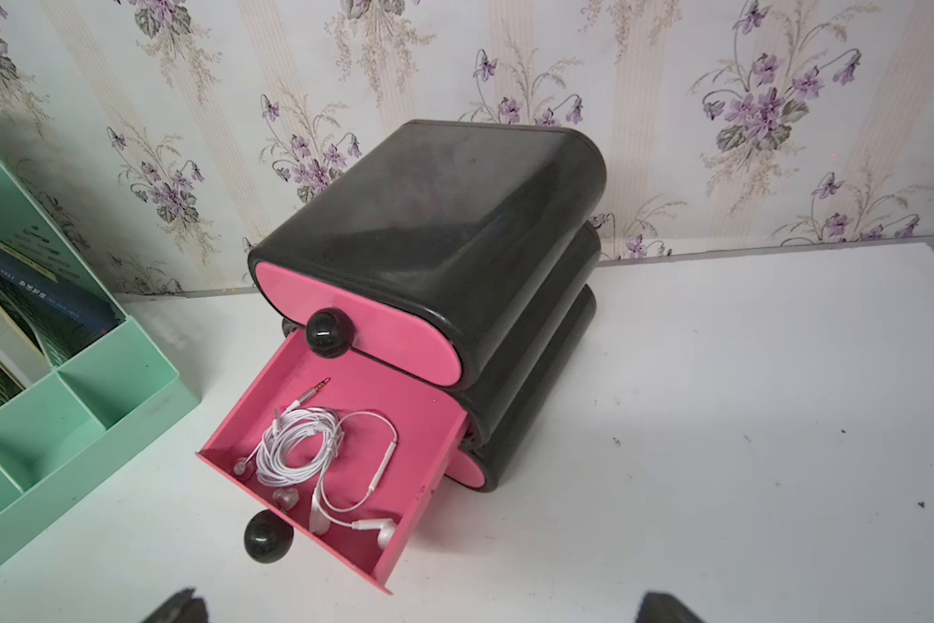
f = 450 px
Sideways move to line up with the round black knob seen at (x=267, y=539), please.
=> Left 0.092m
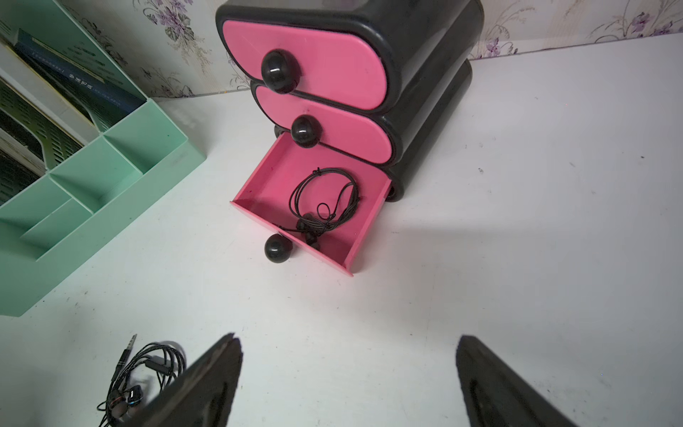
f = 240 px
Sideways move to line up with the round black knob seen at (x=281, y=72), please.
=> Left 0.050m
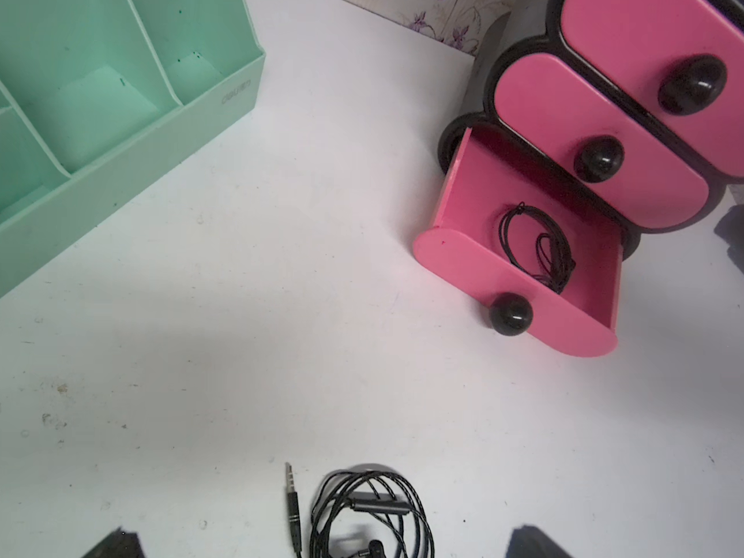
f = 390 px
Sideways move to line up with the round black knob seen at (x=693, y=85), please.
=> Right 0.209m
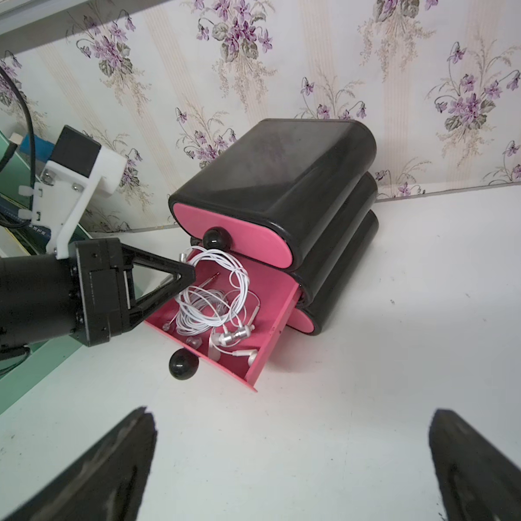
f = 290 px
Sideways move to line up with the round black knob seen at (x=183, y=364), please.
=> Left 0.108m
